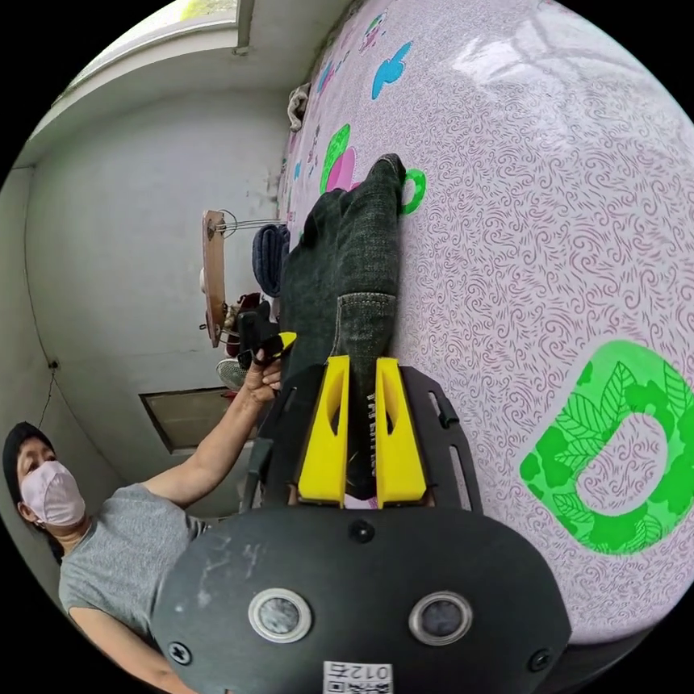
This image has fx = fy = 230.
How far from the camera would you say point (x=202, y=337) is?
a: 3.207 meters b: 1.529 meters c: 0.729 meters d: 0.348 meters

b

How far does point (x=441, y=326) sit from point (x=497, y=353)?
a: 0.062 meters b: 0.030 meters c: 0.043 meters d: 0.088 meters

c

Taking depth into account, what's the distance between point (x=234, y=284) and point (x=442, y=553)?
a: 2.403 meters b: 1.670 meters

b

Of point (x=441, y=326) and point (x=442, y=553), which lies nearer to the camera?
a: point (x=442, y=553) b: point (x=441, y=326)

a

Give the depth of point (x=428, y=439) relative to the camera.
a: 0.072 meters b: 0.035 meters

a

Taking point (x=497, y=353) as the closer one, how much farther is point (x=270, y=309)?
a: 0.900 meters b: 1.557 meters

a

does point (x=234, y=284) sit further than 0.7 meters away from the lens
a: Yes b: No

a

